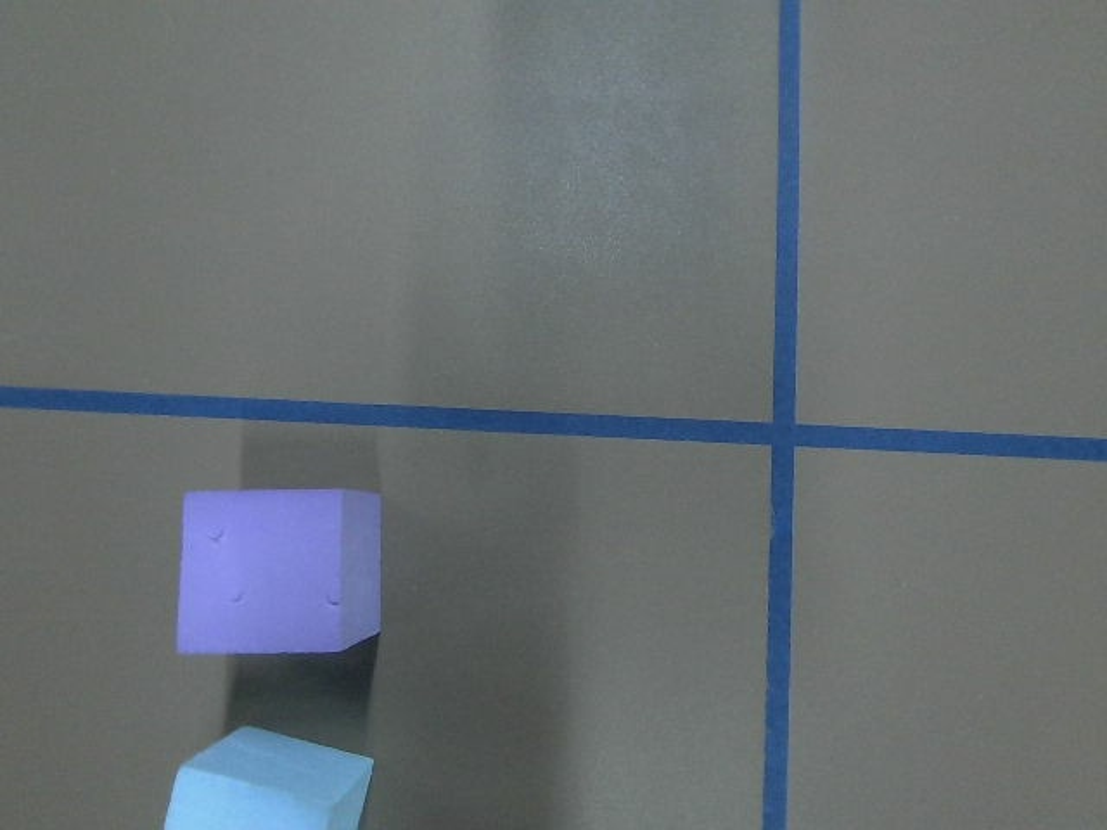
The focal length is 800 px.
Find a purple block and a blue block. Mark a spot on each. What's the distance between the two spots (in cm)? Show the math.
Purple block: pixel (279, 562), depth ≈ 29.6 cm
Blue block: pixel (260, 778), depth ≈ 28.7 cm
Difference in the image plane ≈ 7.7 cm
Depth difference = 29.6 − 28.7 = 0.9 cm
Distance = √(difference in the image plane² + depth difference²) = √(7.7² + 0.9²) = 7.8 cm
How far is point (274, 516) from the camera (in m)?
0.299
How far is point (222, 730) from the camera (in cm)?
34.8
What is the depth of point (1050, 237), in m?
0.370
